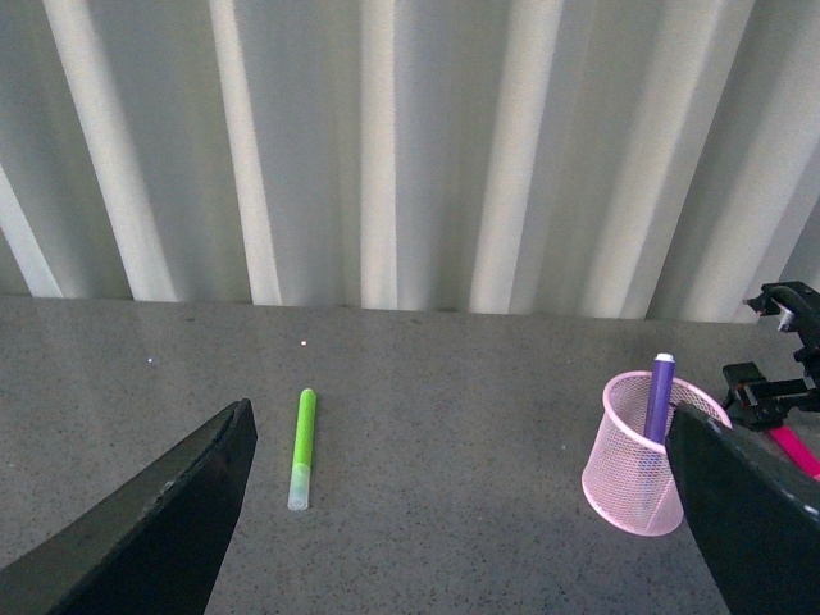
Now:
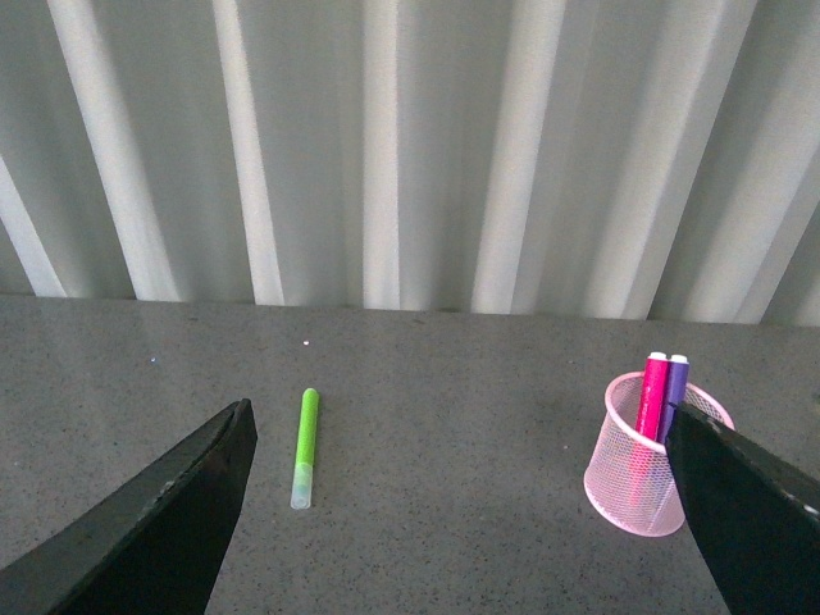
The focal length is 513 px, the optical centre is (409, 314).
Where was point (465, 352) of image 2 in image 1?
[463, 352]
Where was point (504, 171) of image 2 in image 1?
[501, 170]
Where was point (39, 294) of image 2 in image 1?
[35, 294]
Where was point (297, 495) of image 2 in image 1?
[295, 496]
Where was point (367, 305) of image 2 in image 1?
[365, 305]
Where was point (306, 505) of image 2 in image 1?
[304, 506]
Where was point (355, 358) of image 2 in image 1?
[353, 358]
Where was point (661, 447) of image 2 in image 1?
[661, 447]
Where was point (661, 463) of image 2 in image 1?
[659, 462]
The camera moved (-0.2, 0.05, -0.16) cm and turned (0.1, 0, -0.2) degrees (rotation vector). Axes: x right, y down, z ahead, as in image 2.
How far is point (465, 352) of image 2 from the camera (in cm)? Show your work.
In image 1: (463, 352)
Lens distortion: small
Without the rotation = (463, 352) rotated by (-0.1, 0, 0.2) degrees = (463, 353)
Disparity in x = 463 - 465 = -2 px, too small to triangulate
Depth by eye ≈ 60.4 cm
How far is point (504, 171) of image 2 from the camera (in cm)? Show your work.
In image 1: (501, 170)
Lens distortion: small
Without the rotation = (501, 170) rotated by (-0.1, 0, 0.2) degrees = (501, 171)
Disparity in x = 501 - 504 = -3 px, too small to triangulate
Depth by eye ≈ 57.9 cm
